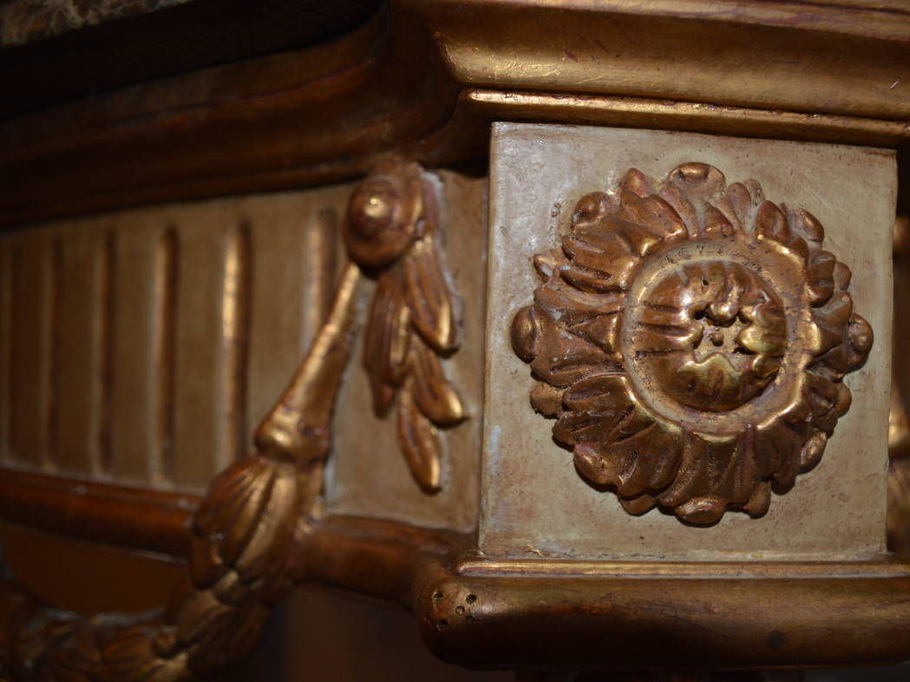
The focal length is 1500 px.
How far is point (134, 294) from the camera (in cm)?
32.7
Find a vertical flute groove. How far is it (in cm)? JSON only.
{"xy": [165, 354], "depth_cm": 31.9}
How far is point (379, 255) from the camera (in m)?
0.261
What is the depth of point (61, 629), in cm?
30.6
